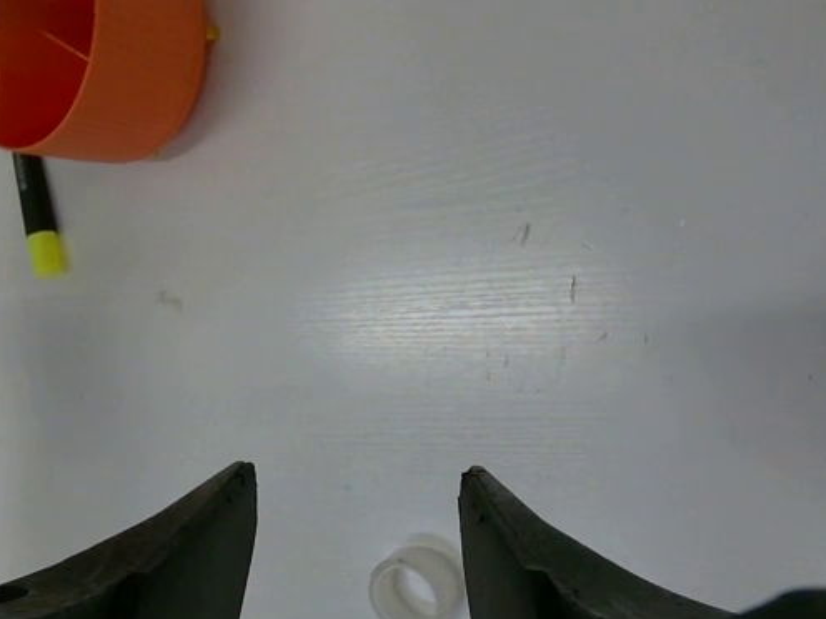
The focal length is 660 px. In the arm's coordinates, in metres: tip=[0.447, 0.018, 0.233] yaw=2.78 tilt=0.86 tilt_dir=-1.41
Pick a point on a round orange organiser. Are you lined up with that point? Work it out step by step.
Round orange organiser: pixel (64, 79)
Going straight down, the gripper lands at: (585, 375)
Offset right in the picture ≈ -0.286 m
Offset up in the picture ≈ 0.166 m
Picture right, in the arm's axes = (cos(yaw), sin(yaw)) = (cos(2.78), sin(2.78)) = (-0.935, 0.354)
Picture up, in the arm's axes = (-sin(yaw), cos(yaw)) = (-0.354, -0.935)
Move = offset right * picture right + offset up * picture up = -0.286 * (-0.935, 0.354) + 0.166 * (-0.354, -0.935) = (0.209, -0.256) m
Goal = tip + move = (0.447, 0.018) + (0.209, -0.256) = (0.656, -0.238) m
Distance to move = sqrt(0.209^2 + (-0.256)^2) = 0.330 m
Lined up (within 0.02 m)? 0.330 >= 0.02, so no
